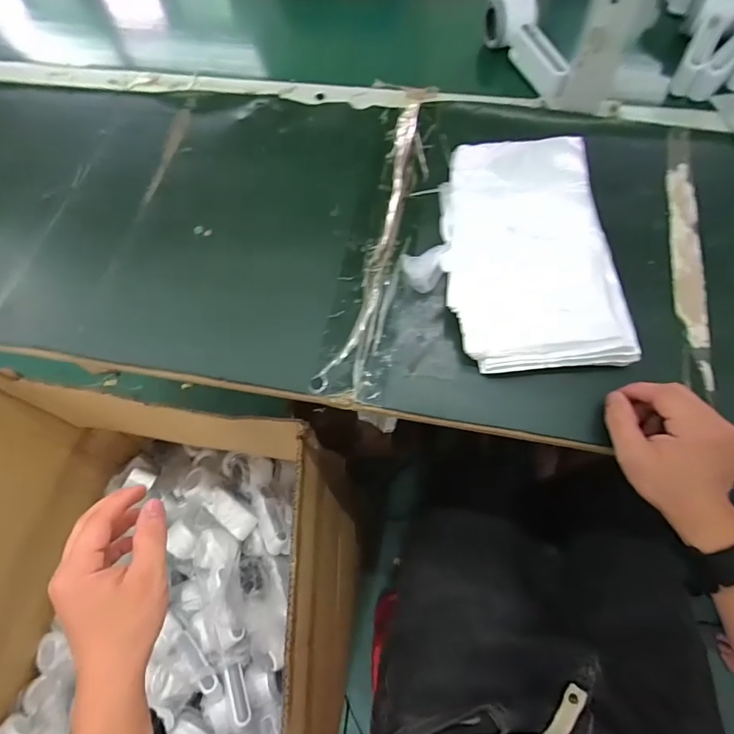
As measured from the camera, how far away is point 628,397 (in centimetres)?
39.9

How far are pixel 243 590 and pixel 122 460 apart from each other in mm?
384

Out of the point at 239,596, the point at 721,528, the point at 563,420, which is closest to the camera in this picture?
the point at 721,528

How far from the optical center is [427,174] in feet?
1.752

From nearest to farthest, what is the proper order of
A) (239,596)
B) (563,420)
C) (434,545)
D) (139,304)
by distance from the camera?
1. (563,420)
2. (139,304)
3. (434,545)
4. (239,596)

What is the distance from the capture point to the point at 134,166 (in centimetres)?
58.4

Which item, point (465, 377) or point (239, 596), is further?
point (239, 596)

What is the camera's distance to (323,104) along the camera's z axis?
1.977ft

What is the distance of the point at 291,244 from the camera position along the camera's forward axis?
550 mm

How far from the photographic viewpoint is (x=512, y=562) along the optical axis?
0.573 metres

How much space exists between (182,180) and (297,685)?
0.575 metres

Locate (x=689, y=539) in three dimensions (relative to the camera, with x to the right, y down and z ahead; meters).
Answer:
(0.255, 0.135, 0.365)

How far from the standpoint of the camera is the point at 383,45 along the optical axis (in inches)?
71.91

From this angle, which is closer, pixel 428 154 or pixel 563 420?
pixel 563 420

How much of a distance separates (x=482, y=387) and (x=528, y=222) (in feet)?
0.557

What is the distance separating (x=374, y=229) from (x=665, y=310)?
1.030 feet

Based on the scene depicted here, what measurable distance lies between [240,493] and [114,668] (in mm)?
458

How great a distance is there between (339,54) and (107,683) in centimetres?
225.2

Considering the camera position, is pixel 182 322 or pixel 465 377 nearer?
pixel 465 377

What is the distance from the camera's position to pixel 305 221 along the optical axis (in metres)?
0.550

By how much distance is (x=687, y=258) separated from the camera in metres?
0.475

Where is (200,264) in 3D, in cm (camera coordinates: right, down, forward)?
(-19.4, -12.0, 54.4)

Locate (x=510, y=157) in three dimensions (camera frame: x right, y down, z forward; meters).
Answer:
(0.154, -0.224, 0.492)
